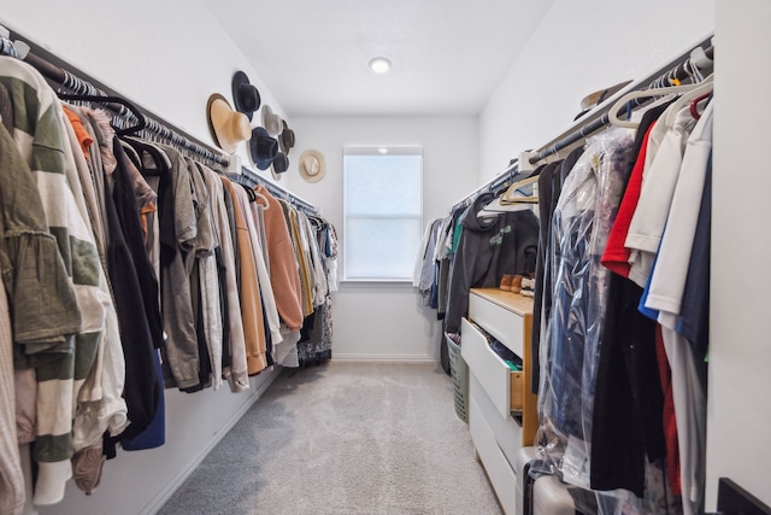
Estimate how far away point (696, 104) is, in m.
0.564
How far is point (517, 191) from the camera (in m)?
1.355
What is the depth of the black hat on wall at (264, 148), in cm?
223.8
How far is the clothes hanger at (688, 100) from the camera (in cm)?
58.3
